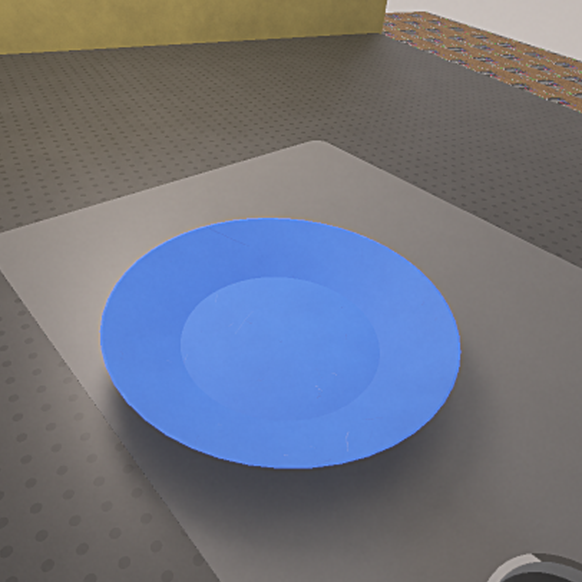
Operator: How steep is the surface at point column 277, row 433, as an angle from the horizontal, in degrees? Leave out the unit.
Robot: 30
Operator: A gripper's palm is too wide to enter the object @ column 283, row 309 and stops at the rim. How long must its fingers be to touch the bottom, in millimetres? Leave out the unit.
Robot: 25
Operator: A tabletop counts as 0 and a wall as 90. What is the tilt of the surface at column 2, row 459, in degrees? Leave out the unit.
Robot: 0
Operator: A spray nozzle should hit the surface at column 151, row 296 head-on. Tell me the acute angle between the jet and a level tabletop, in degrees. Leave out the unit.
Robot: 60
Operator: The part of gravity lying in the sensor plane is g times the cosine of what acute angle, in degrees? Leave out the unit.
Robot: 39
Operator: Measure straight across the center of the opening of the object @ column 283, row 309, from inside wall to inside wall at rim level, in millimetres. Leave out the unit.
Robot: 215
